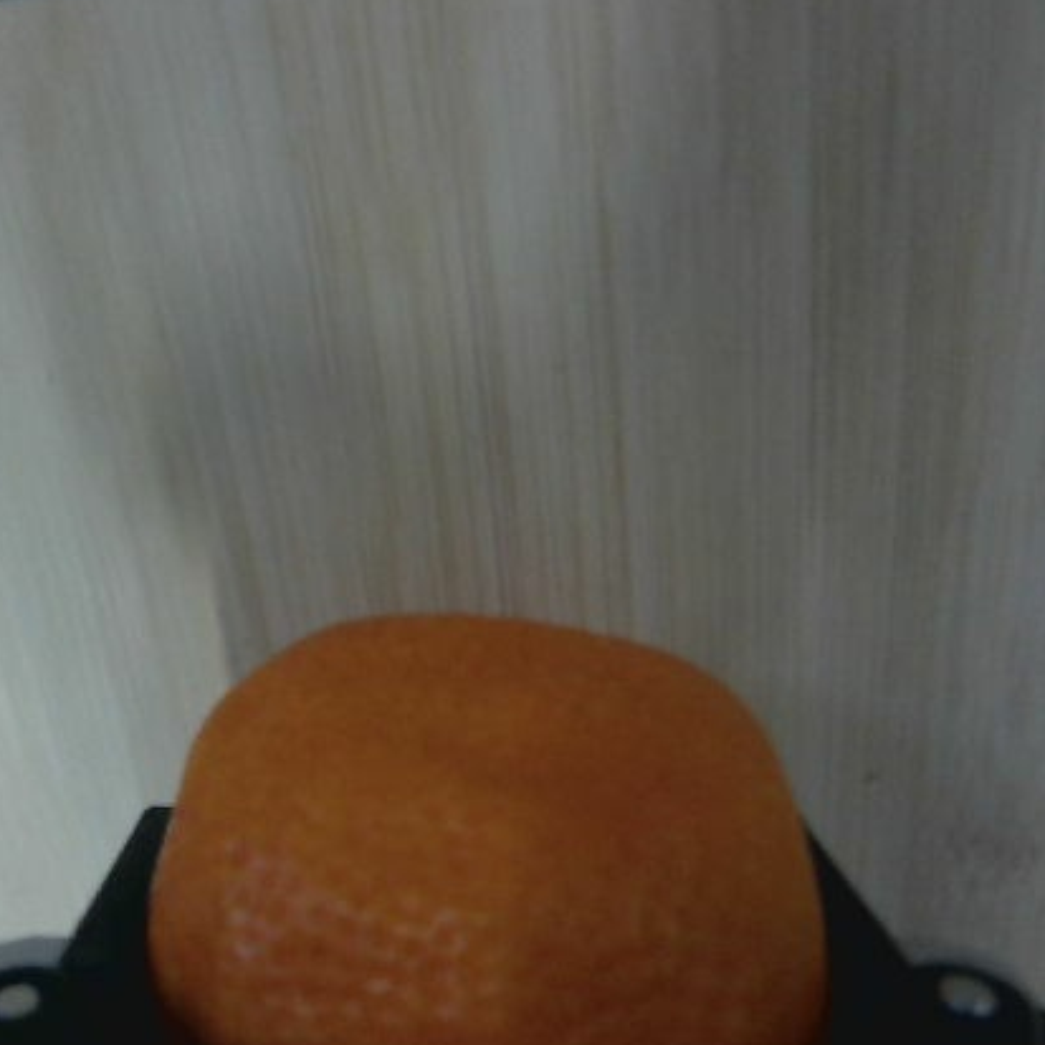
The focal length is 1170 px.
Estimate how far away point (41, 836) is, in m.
0.189
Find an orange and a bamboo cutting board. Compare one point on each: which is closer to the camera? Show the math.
Orange: pixel (474, 848), depth ≈ 10.6 cm
Bamboo cutting board: pixel (676, 287), depth ≈ 13.6 cm
Compare the depths: 10.6 < 13.6
Answer: orange
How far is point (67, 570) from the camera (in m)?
0.166
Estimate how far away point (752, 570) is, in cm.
14.9
